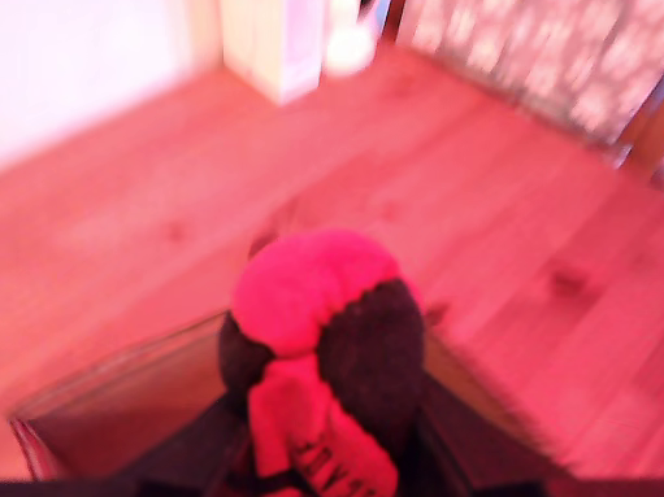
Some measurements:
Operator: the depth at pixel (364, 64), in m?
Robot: 0.547
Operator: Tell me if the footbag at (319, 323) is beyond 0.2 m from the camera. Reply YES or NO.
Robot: NO
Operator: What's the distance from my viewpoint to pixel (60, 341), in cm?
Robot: 36.6
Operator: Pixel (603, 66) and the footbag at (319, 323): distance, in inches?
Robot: 21.4
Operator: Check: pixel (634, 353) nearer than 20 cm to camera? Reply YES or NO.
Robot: NO
